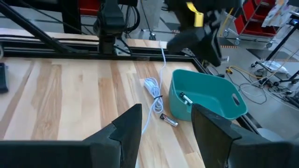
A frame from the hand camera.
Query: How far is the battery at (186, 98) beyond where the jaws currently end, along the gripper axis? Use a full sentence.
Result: Projected onto the approach axis, the distance from the fingertips to the battery at (186, 98) comes to 33.0 centimetres.
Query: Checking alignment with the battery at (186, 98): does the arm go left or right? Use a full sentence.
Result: In the photo, the battery at (186, 98) is found to the right of the gripper.
